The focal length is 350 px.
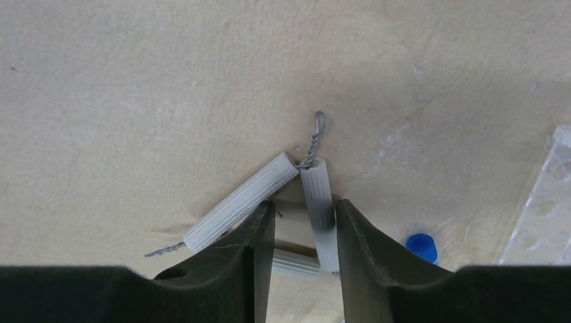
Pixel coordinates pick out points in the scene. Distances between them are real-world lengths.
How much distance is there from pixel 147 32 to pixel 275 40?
0.043 meters

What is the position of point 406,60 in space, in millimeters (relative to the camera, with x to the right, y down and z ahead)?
(43, -36, 122)

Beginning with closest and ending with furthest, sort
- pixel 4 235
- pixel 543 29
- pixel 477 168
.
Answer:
1. pixel 543 29
2. pixel 477 168
3. pixel 4 235

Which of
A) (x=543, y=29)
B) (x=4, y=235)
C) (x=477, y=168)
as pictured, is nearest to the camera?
(x=543, y=29)

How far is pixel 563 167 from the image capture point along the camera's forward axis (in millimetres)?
140

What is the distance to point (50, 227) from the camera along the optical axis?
16.0cm

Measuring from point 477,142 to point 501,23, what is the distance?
0.146 feet

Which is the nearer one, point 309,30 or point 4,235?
point 309,30

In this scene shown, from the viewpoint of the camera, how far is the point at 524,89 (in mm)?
126

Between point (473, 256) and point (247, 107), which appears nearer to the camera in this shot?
point (247, 107)

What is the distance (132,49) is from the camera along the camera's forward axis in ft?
0.406

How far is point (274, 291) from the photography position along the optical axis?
0.581 feet

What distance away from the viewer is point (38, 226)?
160 millimetres

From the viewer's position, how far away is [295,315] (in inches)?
7.30

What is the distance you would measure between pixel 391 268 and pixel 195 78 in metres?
0.093

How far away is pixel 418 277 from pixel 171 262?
0.131 metres

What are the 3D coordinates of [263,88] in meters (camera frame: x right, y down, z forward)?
(-0.008, -0.027, 0.129)

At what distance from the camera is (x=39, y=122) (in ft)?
0.449

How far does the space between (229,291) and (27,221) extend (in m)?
0.143

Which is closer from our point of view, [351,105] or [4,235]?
[351,105]

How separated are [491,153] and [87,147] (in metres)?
0.162

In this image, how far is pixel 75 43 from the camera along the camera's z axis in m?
0.123

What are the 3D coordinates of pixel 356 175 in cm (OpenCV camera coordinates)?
(3.0, 0.6, 14.4)
